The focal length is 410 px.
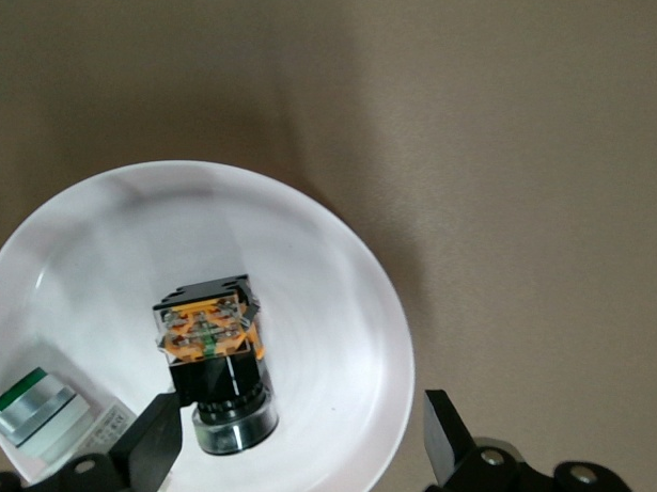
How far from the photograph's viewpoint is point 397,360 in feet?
0.589

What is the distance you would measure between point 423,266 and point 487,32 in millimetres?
99

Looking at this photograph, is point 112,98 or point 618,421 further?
point 618,421

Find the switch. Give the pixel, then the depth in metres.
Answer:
(212, 353), 0.160 metres

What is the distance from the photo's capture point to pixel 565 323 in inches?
7.53

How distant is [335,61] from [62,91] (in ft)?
0.362

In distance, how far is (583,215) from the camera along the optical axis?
0.591ft

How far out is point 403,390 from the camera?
7.03 inches

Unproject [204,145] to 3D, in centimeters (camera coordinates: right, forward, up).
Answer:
(-5.1, 17.1, 4.2)

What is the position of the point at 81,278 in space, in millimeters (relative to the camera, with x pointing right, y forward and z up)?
(-109, 181, -14)

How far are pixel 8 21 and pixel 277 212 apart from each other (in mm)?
126

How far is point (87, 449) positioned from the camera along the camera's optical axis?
0.545 feet

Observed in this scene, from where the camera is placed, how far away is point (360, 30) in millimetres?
162

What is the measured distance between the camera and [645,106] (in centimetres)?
17.0

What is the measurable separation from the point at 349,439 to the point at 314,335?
56mm

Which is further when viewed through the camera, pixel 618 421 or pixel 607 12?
pixel 618 421

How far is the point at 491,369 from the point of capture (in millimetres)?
196
